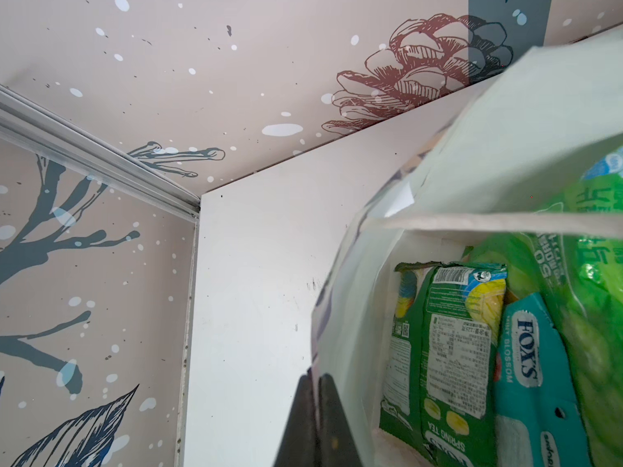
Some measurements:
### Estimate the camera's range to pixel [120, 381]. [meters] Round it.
roughly 0.43 meters

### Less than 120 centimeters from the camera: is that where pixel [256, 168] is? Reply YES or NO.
YES

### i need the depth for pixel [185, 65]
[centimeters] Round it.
roughly 35 centimeters

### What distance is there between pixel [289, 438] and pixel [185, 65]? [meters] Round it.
roughly 0.40 meters

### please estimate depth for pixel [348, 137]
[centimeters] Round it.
roughly 45 centimeters

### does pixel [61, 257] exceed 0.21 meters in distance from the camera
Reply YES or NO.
YES

